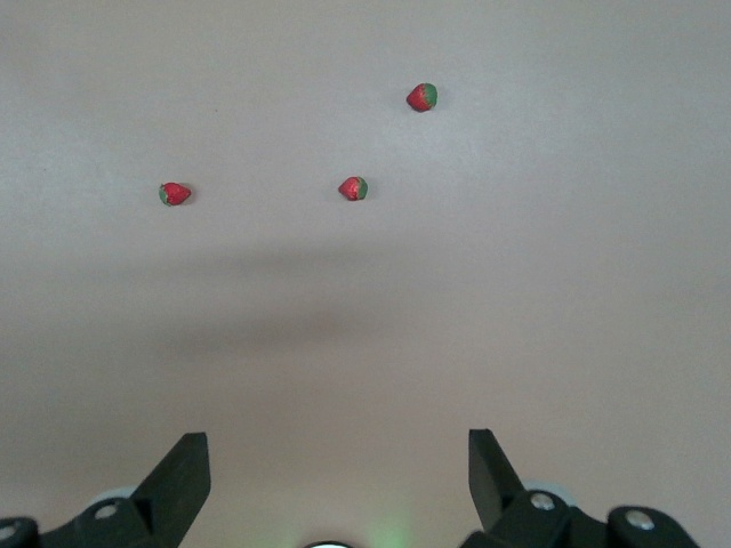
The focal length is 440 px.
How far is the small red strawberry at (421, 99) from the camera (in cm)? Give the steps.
Actual size: about 3.5 cm
Edge pixels: (413, 108), (434, 87)
Apparent size = sqrt((434 - 413)^2 + (108 - 87)^2) = 30 px
Depth = focal length * actual size / apparent size = 440 * 3.5 / 30 = 51.3 cm
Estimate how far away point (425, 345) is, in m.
0.643
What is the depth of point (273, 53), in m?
0.560
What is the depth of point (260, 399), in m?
0.661
